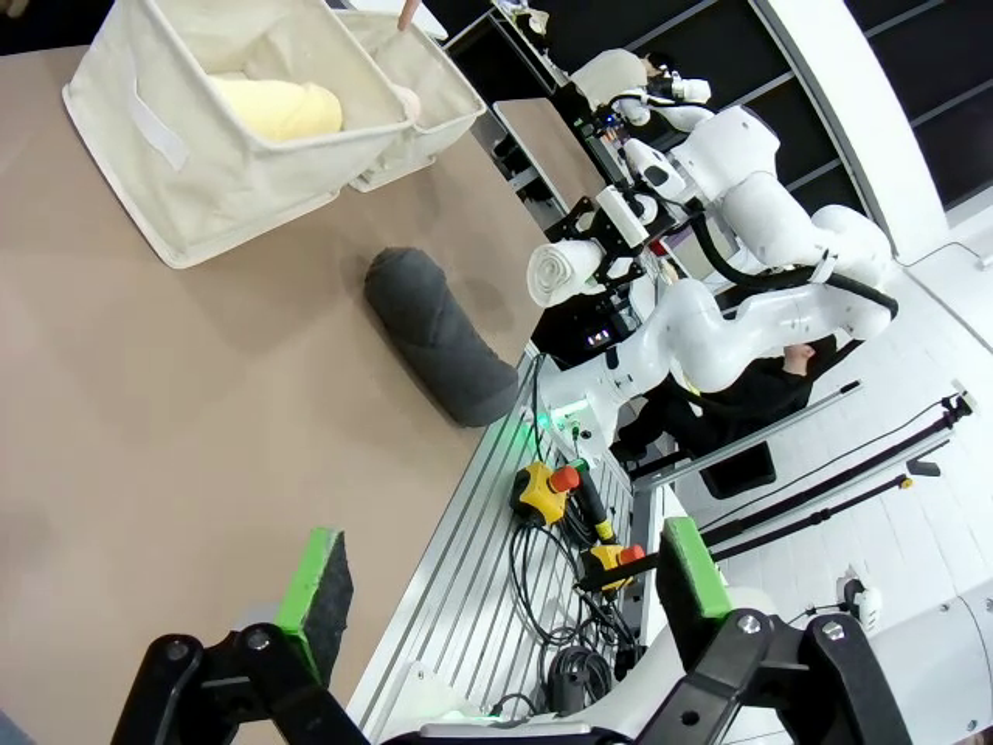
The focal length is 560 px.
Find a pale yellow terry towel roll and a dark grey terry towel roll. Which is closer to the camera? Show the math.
Pale yellow terry towel roll: pixel (281, 109), depth ≈ 46.5 cm
Dark grey terry towel roll: pixel (429, 326), depth ≈ 55.1 cm
Comparison: 46.5 < 55.1
Closer: pale yellow terry towel roll
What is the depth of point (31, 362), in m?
0.261
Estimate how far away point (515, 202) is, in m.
1.122
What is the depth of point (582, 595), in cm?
92.7
